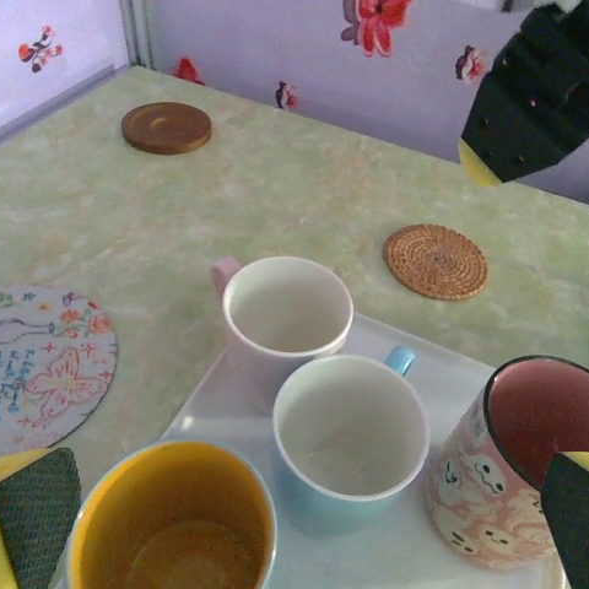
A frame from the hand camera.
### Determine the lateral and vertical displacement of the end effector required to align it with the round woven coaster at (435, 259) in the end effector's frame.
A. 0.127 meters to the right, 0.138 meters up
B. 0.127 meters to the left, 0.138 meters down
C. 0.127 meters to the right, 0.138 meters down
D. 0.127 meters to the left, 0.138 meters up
C

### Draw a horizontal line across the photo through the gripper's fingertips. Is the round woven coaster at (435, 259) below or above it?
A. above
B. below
A

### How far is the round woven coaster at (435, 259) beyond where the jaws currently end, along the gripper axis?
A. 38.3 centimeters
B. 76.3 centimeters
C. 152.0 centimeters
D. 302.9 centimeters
A

